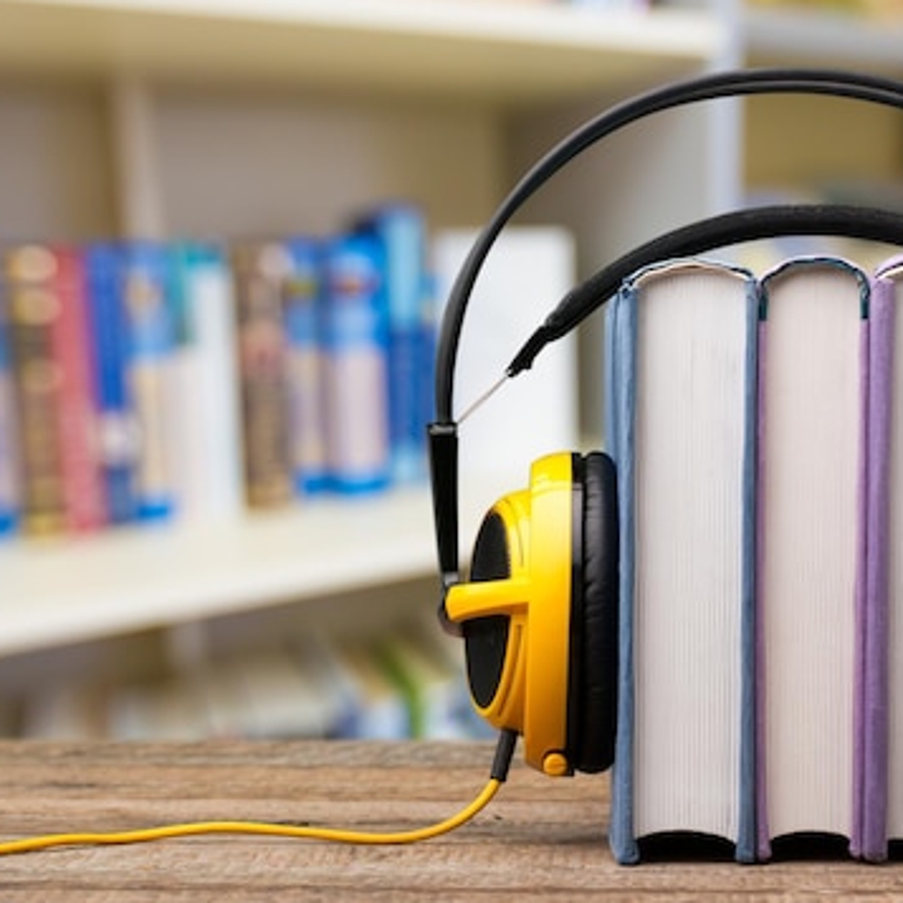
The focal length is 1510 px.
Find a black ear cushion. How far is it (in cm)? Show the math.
Location: (595, 615)
Opposite edges: (590, 772), (598, 454)
Apparent size = √((598 - 590)² + (772 - 454)²) = 318 px
True size ≈ 9.0 cm
Depth = focal length · true size / apparent size = 1510 · 9.0 / 318 = 42.7 cm
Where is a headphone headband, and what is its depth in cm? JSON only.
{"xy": [813, 89], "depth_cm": 43.5}
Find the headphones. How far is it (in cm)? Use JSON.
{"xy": [575, 494], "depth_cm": 43.3}
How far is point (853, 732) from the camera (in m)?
0.425
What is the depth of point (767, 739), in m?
0.427
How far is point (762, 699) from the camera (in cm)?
42.4
